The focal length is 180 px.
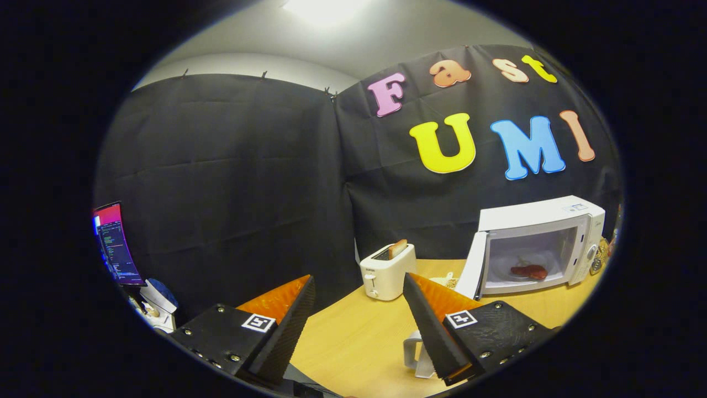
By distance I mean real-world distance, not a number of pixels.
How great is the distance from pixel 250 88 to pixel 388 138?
0.884 m

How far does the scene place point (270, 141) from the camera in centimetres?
76.1

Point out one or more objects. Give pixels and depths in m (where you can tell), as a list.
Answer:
- small white holder [415,354]
- monitor [115,244]
- wooden table [359,342]
- white toaster [386,270]: 0.480 m
- white microwave [544,243]

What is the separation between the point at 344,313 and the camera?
1.556 feet

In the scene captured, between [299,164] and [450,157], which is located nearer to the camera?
[450,157]

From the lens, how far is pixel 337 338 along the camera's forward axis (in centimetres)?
34.6

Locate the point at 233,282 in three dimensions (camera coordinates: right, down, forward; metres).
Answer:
(-0.535, 0.376, 0.568)

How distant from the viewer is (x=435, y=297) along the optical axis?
0.102 metres

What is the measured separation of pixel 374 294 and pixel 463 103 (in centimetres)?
101.9

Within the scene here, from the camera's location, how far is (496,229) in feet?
1.063

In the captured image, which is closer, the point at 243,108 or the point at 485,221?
the point at 485,221

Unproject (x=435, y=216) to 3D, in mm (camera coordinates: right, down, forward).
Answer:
(366, 59, 806)

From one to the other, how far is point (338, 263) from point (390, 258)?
49.0 cm

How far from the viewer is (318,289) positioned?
842 mm

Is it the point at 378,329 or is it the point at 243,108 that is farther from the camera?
the point at 243,108

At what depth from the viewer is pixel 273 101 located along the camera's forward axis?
77.0cm

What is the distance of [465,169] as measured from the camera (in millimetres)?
701

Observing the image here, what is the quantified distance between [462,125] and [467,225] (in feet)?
1.753
